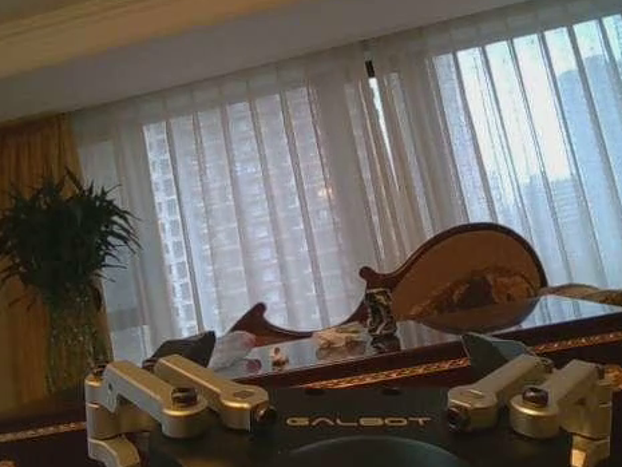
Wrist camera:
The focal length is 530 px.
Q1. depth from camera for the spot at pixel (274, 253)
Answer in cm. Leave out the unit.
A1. 323.5

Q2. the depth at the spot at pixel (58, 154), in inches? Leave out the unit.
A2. 130.2

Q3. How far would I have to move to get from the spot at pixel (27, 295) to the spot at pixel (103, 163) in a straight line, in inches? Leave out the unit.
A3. 37.3

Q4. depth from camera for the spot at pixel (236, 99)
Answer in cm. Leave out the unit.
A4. 333.8

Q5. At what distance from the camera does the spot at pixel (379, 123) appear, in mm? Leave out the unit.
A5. 3216

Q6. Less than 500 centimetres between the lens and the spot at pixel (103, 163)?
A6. Yes.

